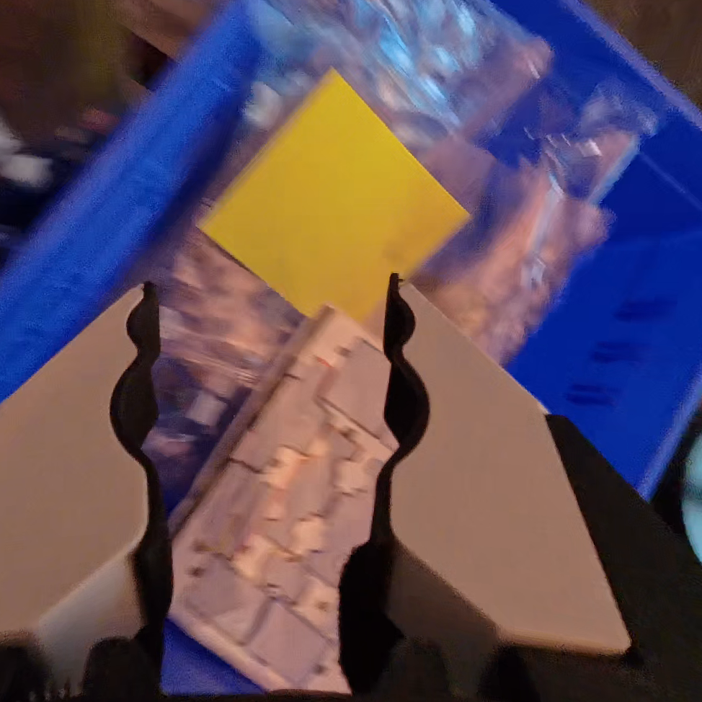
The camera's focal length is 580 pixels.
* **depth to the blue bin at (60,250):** 16.7 cm
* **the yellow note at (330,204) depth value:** 23.4 cm
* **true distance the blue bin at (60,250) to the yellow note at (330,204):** 10.8 cm
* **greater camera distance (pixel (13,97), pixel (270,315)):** pixel (270,315)
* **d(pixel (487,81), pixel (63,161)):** 16.5 cm
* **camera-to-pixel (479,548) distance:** 7.4 cm
